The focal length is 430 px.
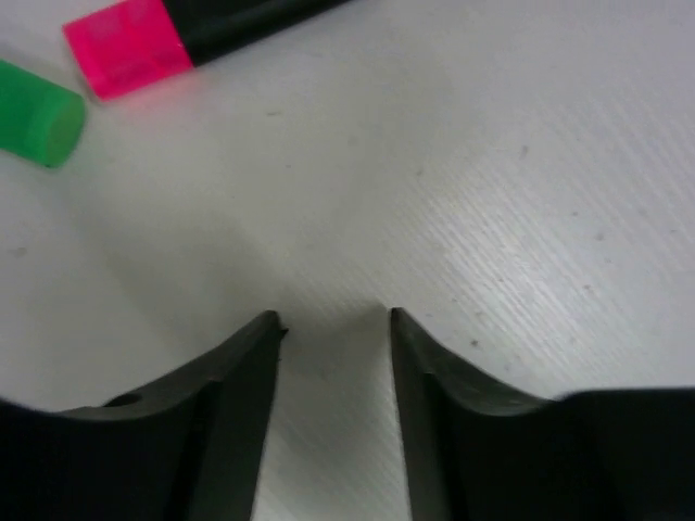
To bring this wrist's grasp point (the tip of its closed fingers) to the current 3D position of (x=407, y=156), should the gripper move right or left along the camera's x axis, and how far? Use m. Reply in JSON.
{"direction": "right", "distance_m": 0.025}

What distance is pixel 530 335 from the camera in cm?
15.4

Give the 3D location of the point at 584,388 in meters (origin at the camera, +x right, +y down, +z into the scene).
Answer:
(0.086, 0.046, 0.156)

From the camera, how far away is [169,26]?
12.9 cm

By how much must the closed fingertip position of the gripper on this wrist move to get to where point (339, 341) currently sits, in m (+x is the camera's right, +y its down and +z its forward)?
(0.002, 0.008, 0.001)

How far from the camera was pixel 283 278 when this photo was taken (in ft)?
0.487

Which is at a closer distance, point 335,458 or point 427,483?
point 427,483

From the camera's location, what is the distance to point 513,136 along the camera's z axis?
15.2 cm

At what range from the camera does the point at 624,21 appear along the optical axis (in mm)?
154

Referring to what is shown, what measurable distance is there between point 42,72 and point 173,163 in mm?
52

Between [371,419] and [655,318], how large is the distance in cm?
11.1

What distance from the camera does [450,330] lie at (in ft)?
0.500

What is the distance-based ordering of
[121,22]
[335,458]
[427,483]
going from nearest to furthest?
[427,483], [121,22], [335,458]

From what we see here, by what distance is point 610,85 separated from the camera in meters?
0.154

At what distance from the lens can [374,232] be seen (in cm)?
15.0

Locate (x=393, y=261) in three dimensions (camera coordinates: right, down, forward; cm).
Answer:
(1.5, -0.1, 15.0)

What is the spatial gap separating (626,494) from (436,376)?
5.7 centimetres

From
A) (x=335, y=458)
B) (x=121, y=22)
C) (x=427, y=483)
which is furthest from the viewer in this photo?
(x=335, y=458)

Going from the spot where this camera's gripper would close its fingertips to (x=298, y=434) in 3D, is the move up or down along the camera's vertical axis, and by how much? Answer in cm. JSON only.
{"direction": "down", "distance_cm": 4.1}

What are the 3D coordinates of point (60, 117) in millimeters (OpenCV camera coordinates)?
(-90, -45, 132)

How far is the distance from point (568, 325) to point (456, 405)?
10.8cm

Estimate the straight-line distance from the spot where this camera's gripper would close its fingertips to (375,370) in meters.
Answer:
0.023

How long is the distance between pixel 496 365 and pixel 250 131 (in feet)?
0.392

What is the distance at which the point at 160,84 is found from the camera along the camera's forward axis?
5.68 inches

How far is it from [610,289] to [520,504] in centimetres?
13.4

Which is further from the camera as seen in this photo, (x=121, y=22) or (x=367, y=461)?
(x=367, y=461)

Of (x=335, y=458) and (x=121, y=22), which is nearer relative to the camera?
(x=121, y=22)
